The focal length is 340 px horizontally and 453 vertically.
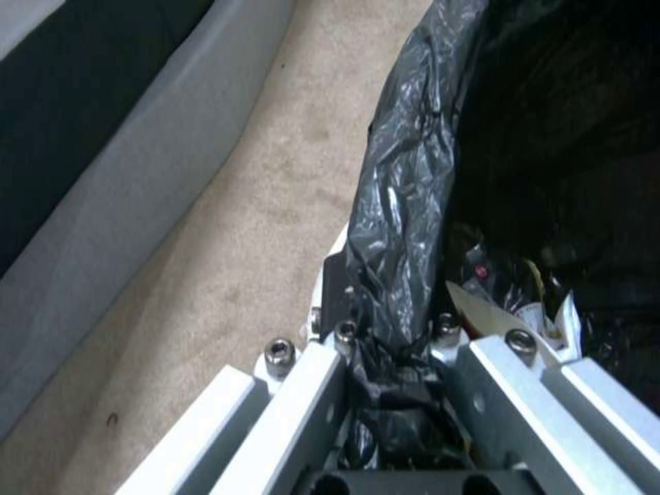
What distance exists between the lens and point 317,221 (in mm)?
591

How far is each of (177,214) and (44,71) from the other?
0.295 metres

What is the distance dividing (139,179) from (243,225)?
17.5 centimetres

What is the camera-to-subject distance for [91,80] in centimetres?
43.0

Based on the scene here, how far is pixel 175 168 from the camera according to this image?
60.3 cm

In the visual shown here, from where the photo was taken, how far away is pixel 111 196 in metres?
0.515

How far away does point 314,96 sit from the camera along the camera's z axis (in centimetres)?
76.6

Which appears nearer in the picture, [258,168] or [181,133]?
[181,133]

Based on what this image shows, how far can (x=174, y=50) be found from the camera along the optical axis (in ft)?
1.832

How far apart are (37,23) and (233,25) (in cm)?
35.8

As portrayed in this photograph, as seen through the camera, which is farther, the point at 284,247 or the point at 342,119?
the point at 342,119

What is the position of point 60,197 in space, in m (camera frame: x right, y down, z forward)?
(-0.345, -0.057, 0.432)

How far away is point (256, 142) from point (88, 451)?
1.627 feet

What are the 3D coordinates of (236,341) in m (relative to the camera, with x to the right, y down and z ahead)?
(-0.141, 0.097, 0.518)

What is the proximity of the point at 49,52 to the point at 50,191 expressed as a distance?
0.121m

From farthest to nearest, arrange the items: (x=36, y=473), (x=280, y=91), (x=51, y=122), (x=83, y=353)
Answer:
(x=280, y=91), (x=83, y=353), (x=36, y=473), (x=51, y=122)

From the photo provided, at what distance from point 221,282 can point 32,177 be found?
265 millimetres

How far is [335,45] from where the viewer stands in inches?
33.65

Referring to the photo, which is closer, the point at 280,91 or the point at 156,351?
the point at 156,351

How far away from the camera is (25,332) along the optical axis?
1.584 feet

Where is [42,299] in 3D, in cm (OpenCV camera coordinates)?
(-41.3, 4.5, 48.5)

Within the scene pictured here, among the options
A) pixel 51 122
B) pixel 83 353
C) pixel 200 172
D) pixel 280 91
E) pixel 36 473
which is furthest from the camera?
pixel 280 91

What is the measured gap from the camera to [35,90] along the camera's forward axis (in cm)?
36.7
